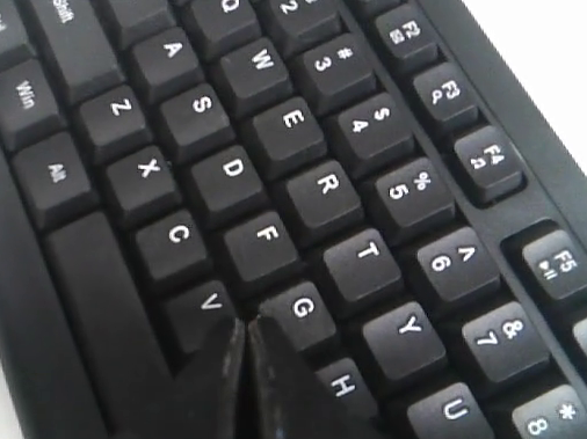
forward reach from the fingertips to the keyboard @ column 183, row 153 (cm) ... 4.0
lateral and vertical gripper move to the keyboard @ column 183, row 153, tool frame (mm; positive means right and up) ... (-15, 42)
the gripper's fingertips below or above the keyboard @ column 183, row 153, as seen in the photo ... below
